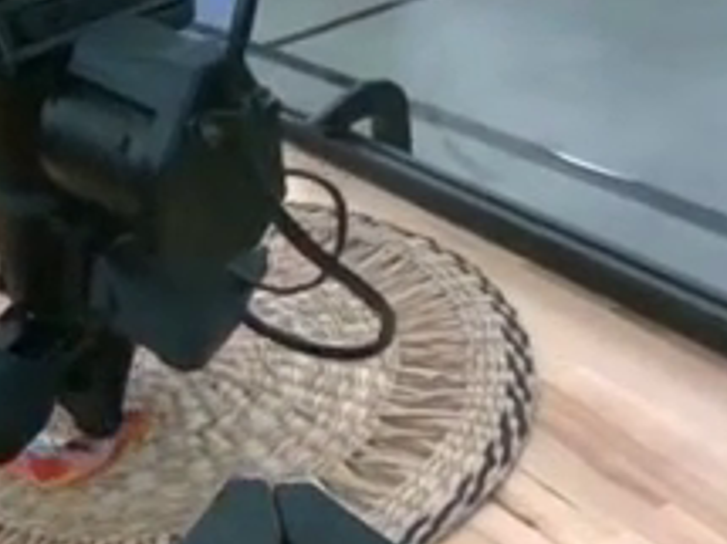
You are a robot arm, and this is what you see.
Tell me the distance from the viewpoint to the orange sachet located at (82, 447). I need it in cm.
50.6 centimeters
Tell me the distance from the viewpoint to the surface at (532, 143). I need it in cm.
291.6 centimeters
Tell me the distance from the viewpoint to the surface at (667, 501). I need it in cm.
47.1 centimeters
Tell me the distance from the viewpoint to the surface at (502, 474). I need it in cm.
48.5 centimeters
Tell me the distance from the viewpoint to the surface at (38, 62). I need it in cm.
34.6 centimeters
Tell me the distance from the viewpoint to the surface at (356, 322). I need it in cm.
58.9 centimeters
